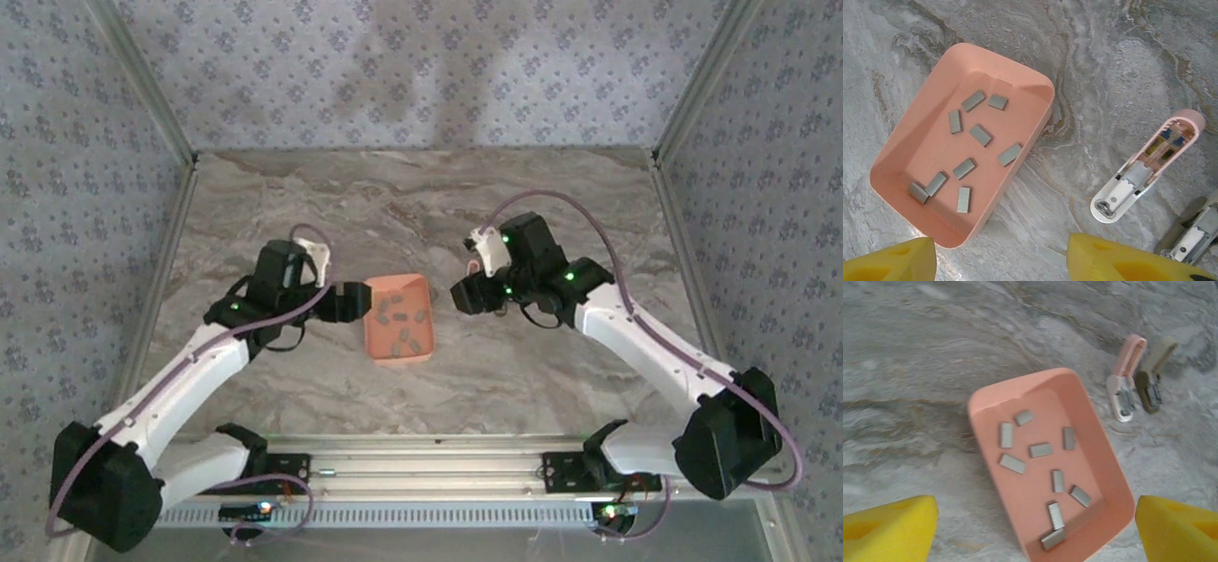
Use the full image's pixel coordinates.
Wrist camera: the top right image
left or right the staples at pixel column 980, row 135: Left
depth to the stapler at pixel column 1142, row 170: 0.22 m
sideways alignment to the salmon-orange tray at pixel column 914, row 129: 0.09 m left
hand lateral shift for the stapler at pixel column 1142, row 170: 0.12 m right
